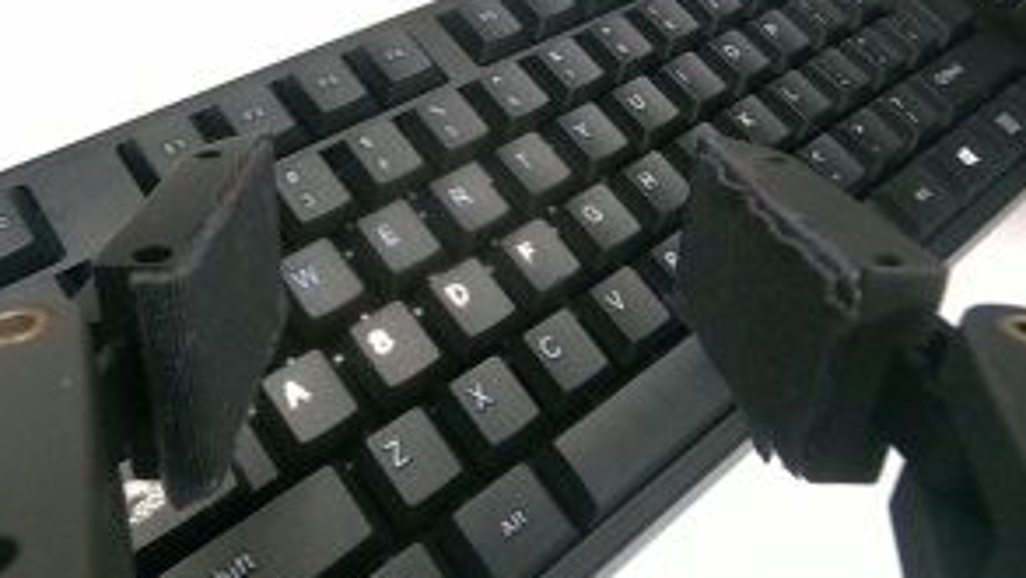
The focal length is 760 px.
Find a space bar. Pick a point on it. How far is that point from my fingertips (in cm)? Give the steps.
Where the fingertips would meet: at (464, 229), depth ~ 10.8 cm
Space bar: at (614, 450), depth ~ 14.3 cm
Ahead = object depth - fingertip depth = 14.3 - 10.8 = 3.5 cm
Right of the fingertips ~ 3.0 cm
Down from the fingertips ~ 4.0 cm
Straight-line distance = sqrt(ahead**2 + right**2 + down**2) = sqrt(3.5**2 + 3.0**2 + 4.0**2) = 6.1 cm
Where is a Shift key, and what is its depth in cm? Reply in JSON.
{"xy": [253, 576], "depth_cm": 12.0}
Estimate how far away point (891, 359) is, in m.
0.075
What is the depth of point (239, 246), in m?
0.093
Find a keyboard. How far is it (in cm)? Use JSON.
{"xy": [849, 15], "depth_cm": 22.3}
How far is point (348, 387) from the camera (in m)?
0.140
